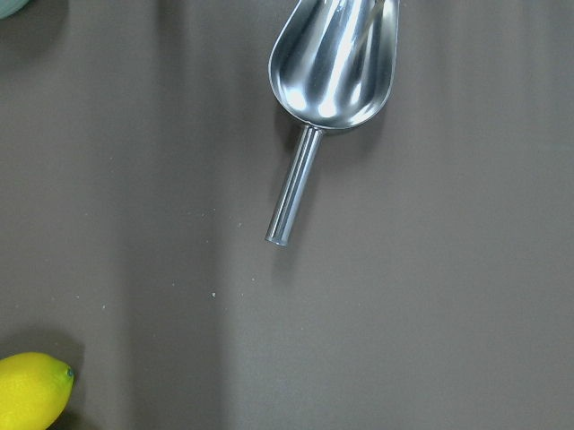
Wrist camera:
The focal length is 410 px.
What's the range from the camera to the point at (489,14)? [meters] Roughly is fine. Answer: about 0.37 m
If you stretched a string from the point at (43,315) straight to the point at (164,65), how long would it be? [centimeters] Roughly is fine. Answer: about 25 cm
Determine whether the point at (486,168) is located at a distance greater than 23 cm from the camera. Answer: yes
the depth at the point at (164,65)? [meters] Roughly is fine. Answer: about 0.37 m
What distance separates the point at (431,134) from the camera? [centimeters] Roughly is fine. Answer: about 37 cm
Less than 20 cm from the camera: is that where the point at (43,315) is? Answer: no
